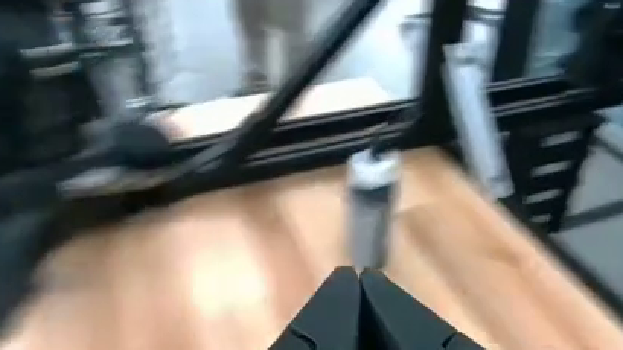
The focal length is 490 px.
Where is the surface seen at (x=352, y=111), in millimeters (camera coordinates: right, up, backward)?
(47, 72, -574)

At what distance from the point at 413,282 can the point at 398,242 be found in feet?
0.151

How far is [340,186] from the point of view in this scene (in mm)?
491

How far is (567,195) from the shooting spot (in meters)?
0.646

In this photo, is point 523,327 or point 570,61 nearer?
point 523,327

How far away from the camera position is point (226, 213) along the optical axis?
0.459 m

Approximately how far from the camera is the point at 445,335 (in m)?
0.072

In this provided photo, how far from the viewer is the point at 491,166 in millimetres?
472

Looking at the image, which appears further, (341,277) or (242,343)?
(242,343)

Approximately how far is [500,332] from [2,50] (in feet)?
1.113

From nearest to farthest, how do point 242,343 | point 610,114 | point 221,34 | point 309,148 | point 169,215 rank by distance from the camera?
point 242,343
point 169,215
point 309,148
point 610,114
point 221,34

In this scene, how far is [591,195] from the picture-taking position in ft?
5.868

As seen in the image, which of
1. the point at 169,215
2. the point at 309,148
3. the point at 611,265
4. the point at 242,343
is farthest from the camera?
the point at 611,265

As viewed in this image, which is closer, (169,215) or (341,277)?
(341,277)

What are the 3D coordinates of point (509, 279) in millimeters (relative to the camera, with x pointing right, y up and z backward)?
(158, -83, -385)

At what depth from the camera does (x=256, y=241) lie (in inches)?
16.80

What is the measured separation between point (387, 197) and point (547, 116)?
339 millimetres

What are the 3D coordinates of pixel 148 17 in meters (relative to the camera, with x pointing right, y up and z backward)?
(-1.078, 1.038, -3.347)

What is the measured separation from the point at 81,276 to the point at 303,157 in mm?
233

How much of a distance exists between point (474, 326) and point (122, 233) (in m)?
0.304

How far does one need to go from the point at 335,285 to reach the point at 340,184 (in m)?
0.401

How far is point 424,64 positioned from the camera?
49.5 centimetres

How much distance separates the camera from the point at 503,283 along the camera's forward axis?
38.2cm
